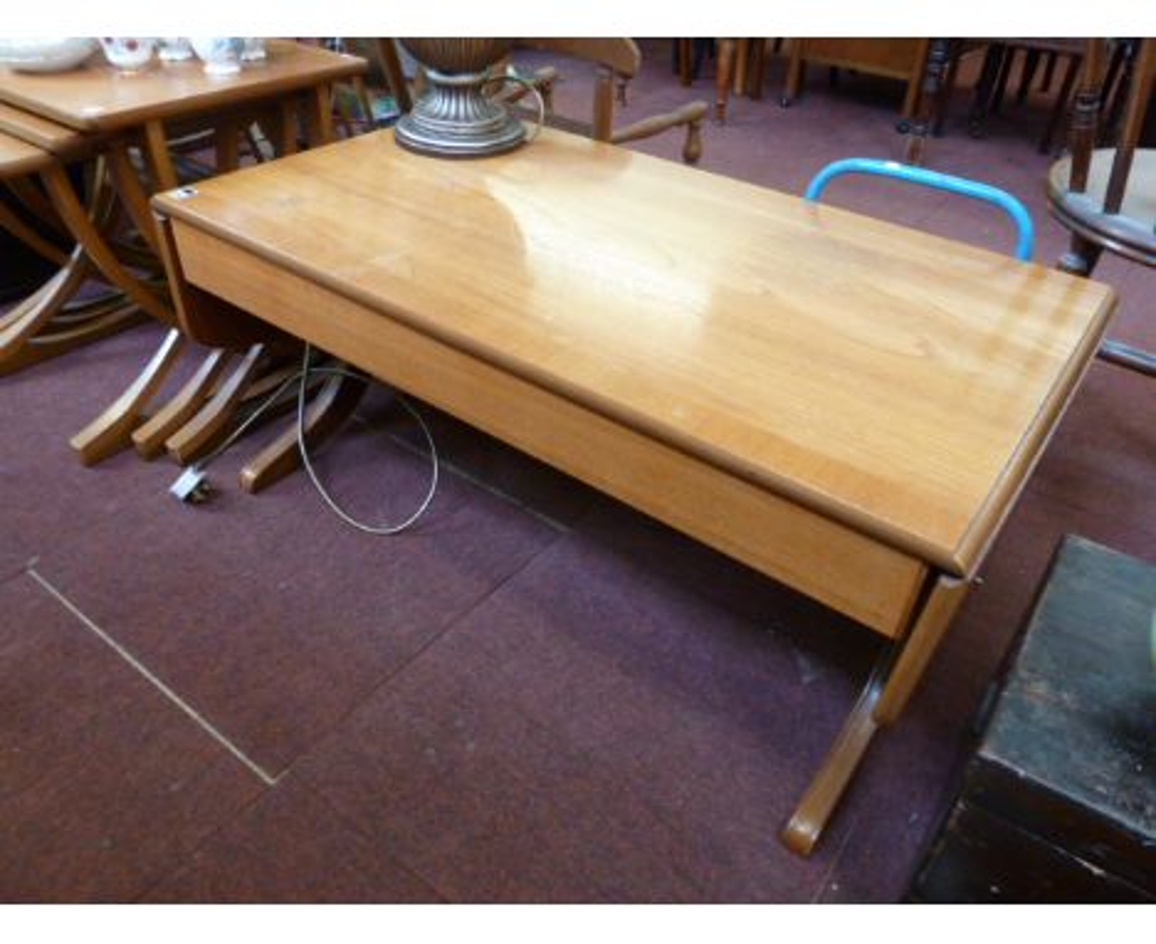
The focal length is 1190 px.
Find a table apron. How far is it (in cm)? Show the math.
Location: (576, 436)
Opposite edges: (176, 243), (917, 599)
Size in the image = √((917 - 176)² + (599 - 243)²) = 822 px
Physical size ≈ 83.0 cm
Distance = focal length × physical size / size in the image = 1190 × 83.0 / 822 = 120.2 cm
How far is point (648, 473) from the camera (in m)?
1.17
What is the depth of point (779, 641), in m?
1.58
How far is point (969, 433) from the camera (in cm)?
112.6
